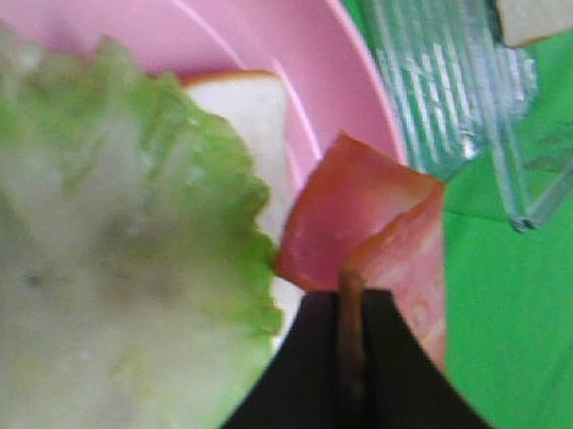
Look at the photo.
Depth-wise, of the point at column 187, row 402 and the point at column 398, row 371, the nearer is the point at column 398, row 371.
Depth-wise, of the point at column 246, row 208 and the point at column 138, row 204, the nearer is the point at column 138, row 204.
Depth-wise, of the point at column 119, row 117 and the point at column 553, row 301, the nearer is the point at column 119, row 117.
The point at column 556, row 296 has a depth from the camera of 38.4 centimeters.
